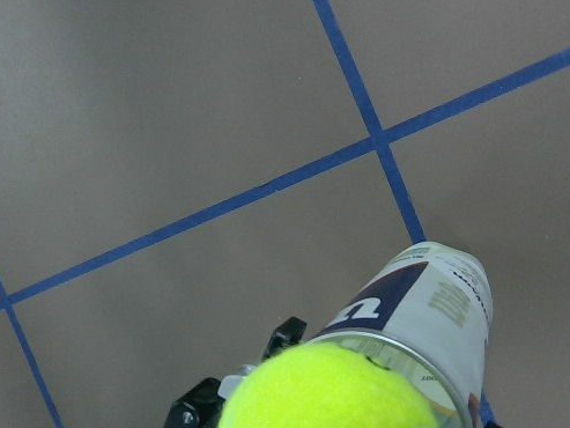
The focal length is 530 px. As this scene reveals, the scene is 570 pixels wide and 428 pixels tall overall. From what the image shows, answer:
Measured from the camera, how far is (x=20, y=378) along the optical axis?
1.755ft

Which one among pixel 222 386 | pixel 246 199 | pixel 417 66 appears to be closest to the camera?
pixel 222 386

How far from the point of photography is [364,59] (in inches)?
14.64

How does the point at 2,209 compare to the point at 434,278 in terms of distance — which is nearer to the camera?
the point at 434,278

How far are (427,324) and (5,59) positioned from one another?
44.2 centimetres

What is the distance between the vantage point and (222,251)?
1.421 ft

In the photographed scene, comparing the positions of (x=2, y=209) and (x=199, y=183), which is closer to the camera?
(x=199, y=183)

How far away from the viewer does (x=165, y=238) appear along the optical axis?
45.0 cm

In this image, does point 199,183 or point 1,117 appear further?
point 1,117

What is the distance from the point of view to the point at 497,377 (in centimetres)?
37.3

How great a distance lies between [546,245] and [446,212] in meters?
0.07

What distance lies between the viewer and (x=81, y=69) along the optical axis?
45.1 cm

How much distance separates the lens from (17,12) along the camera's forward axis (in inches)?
18.24

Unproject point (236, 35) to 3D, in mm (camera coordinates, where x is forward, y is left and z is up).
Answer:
(400, 36, 132)

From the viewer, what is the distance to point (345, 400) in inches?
5.42

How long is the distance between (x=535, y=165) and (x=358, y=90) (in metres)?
0.13

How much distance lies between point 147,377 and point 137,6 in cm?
31.7

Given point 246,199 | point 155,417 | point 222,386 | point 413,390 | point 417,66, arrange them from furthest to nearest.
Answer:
point 155,417 → point 246,199 → point 417,66 → point 222,386 → point 413,390

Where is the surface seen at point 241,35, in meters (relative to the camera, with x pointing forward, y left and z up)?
(0.399, 0.032, 0.132)

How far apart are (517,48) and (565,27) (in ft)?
0.09

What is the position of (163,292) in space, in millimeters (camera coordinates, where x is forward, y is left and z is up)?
(459, 105, -68)

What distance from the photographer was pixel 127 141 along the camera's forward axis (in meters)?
0.45

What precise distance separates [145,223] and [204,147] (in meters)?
0.09
